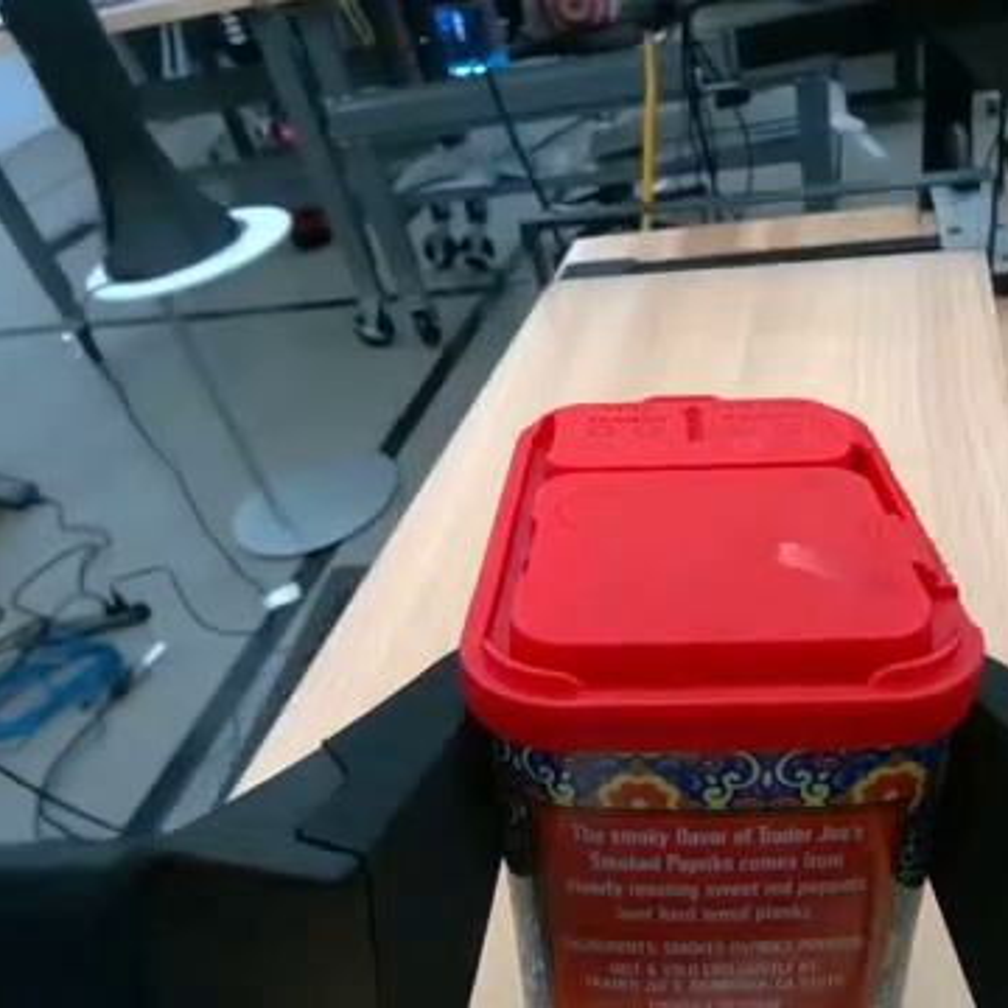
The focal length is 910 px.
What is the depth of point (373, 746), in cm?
7.2
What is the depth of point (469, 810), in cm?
7.7
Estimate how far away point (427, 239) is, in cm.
323.9
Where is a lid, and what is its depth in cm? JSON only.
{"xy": [718, 614], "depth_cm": 7.9}
